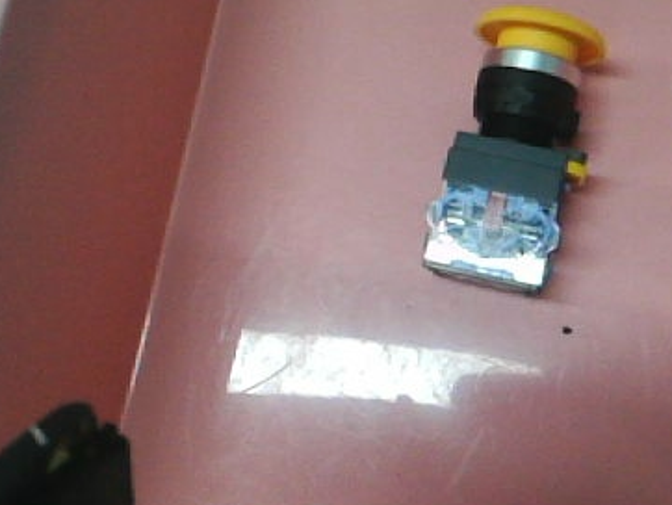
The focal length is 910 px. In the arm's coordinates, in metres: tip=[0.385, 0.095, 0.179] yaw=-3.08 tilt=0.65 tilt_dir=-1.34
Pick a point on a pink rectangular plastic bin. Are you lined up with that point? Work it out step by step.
Pink rectangular plastic bin: pixel (409, 472)
Going straight down, the gripper lands at: (490, 473)
Gap right in the image: about -0.024 m
Gap up in the image: about 0.000 m
Image right, in the arm's axes = (cos(yaw), sin(yaw)) = (cos(-3.08), sin(-3.08)) = (-0.998, -0.062)
Image up, in the arm's axes = (-sin(yaw), cos(yaw)) = (0.062, -0.998)
Move = gap right * image right + gap up * image up = -0.024 * (-0.998, -0.062) + 0.000 * (0.062, -0.998) = (0.024, 0.001) m
Goal = tip + move = (0.385, 0.095) + (0.024, 0.001) = (0.409, 0.096) m
Distance to move = sqrt(0.024^2 + 0.001^2) = 0.024 m
Lined up (within 0.02 m)? 0.024 >= 0.02, so no
